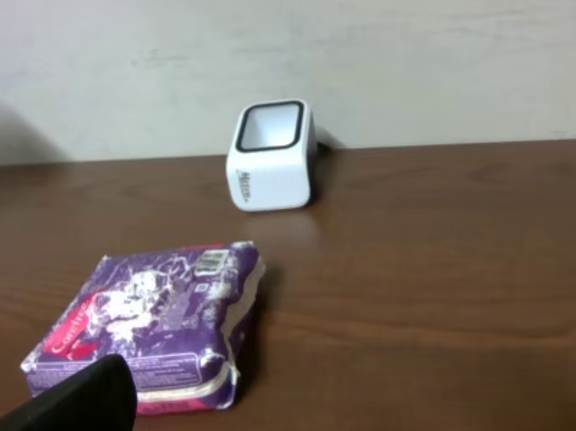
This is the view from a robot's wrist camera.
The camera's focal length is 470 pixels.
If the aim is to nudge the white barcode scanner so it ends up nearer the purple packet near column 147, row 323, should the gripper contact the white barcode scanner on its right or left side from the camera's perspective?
Right
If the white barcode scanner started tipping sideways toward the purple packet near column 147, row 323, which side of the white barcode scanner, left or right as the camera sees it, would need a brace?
Left
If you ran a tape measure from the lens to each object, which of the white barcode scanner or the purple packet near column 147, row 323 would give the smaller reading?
The purple packet
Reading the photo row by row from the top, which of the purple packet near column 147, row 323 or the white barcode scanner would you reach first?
The white barcode scanner
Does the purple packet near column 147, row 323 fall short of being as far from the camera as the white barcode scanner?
Yes
